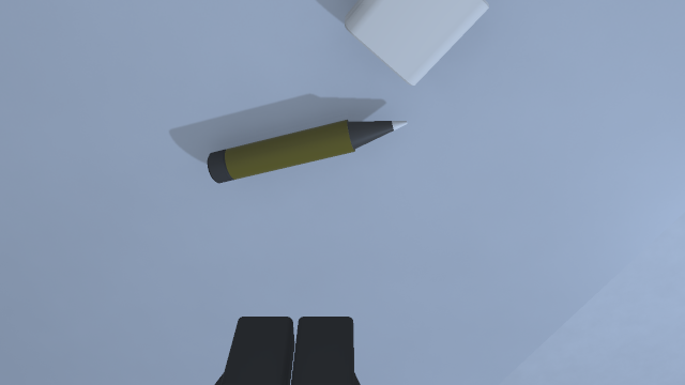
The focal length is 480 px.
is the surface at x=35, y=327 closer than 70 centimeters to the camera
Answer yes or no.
Yes
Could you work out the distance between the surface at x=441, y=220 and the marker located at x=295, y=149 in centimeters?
8.2
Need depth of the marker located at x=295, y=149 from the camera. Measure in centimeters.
20.1
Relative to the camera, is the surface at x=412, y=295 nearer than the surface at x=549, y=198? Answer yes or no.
No
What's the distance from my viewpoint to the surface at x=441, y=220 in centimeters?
23.4
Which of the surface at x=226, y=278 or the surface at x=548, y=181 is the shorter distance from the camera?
surface at x=548, y=181
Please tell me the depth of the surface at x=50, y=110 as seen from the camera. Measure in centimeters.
21.0
